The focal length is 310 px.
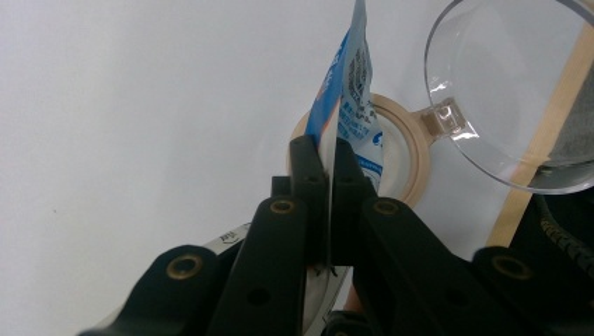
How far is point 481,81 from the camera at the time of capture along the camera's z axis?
0.827 feet

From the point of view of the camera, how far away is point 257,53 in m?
0.266

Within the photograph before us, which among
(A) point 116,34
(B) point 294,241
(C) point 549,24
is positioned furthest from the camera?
(A) point 116,34

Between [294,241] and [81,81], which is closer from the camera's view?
[294,241]

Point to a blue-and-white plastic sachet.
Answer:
[353,83]

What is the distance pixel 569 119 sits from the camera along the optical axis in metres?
0.251

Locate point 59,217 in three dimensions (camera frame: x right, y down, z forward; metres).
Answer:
(-0.226, 0.047, 0.287)

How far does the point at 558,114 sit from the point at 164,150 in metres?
0.340

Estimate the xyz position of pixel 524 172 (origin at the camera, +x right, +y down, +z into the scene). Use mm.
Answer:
(92, 2, 122)

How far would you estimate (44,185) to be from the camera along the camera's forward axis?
0.943 feet

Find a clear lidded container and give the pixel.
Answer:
(505, 90)

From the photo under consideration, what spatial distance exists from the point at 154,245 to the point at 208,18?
0.693 ft

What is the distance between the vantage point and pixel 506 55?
0.250 metres

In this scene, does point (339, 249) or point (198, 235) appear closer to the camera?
point (339, 249)

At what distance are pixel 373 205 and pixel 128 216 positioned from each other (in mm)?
270

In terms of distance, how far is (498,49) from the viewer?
0.250m

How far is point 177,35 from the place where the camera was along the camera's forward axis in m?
0.272

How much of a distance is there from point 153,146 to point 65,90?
10.2cm

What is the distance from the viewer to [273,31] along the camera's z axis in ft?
0.868
